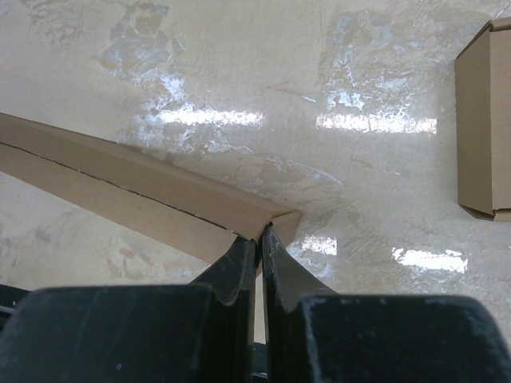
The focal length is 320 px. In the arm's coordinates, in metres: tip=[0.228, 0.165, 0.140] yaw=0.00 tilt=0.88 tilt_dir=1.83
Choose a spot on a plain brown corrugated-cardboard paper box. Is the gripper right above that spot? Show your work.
Plain brown corrugated-cardboard paper box: at (483, 67)
Spot straight below the gripper: (305, 212)
Offset right in the image ≈ 0.115 m
Offset up in the image ≈ 0.093 m
Image right, in the arm's axes = (cos(yaw), sin(yaw)) = (cos(0.00), sin(0.00)) = (1.000, 0.000)
Image up, in the arm's axes = (-sin(yaw), cos(yaw)) = (0.000, 1.000)
Move = offset right * image right + offset up * image up = 0.115 * (1.000, 0.000) + 0.093 * (0.000, 1.000) = (0.115, 0.093) m
Goal = tip + move = (0.228, 0.165) + (0.115, 0.093) = (0.343, 0.258) m
Distance to move = sqrt(0.115^2 + 0.093^2) = 0.148 m
Lined up (within 0.02 m)? 0.148 >= 0.02, so no
